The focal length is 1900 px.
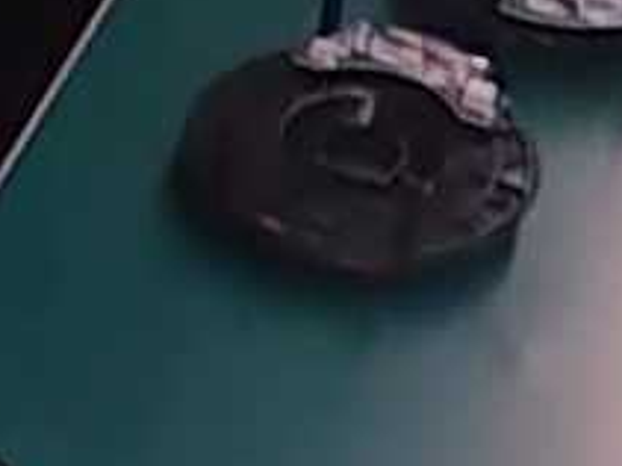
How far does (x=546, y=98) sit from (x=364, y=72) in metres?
0.075

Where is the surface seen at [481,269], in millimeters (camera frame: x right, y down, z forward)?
(48, 10, 536)

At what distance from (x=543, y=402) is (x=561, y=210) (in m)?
0.089

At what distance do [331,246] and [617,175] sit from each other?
0.116m

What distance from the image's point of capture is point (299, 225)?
0.533 m

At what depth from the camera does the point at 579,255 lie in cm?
56.1

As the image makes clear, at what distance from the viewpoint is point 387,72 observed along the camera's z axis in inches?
22.90

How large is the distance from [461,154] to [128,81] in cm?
38.4

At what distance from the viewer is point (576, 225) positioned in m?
0.573

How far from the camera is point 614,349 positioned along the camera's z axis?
0.520 metres

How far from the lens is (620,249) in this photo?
561mm

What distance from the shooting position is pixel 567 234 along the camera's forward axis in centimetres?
57.1

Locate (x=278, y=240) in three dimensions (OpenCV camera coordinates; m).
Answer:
(-0.009, 0.002, 0.534)

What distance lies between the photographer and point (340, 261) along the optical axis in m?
0.529

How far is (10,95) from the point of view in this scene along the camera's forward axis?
0.983 m

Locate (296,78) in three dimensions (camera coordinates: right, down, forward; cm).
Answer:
(-0.5, -4.8, 58.3)

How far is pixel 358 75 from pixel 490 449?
0.441 feet

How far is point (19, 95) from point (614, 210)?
472 millimetres
